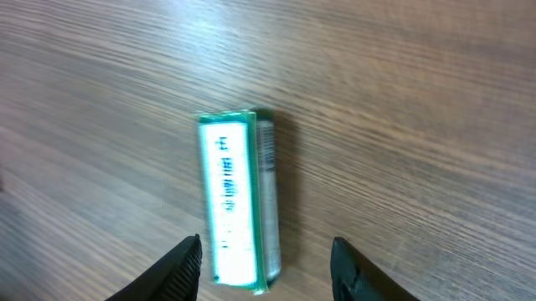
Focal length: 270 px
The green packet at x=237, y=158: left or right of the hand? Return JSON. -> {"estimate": "left"}
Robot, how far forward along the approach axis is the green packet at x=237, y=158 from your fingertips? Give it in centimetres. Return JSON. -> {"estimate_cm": 4}
